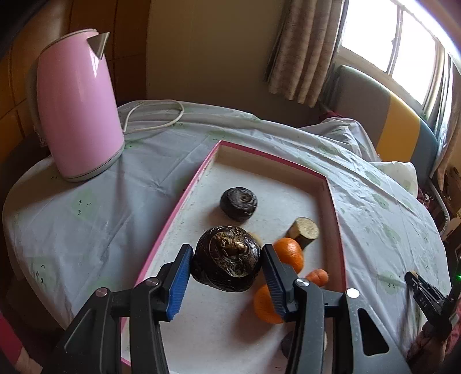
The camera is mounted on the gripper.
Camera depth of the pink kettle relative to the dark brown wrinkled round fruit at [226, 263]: farther.
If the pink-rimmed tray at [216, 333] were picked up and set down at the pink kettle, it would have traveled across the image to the left.
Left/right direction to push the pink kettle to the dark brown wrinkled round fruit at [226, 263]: right.
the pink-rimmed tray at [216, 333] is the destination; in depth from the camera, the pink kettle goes closer
